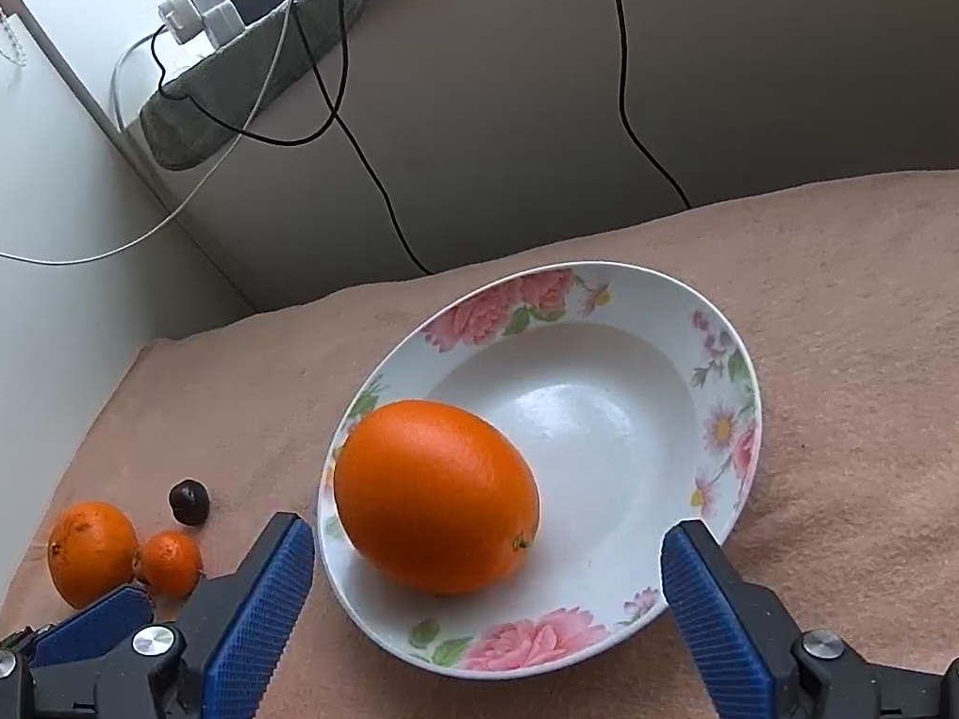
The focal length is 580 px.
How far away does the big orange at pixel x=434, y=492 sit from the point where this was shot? Roughly 17.9 cm
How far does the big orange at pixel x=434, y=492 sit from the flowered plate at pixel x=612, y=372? Roughly 10.1 cm
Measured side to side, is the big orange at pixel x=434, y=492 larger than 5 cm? Yep
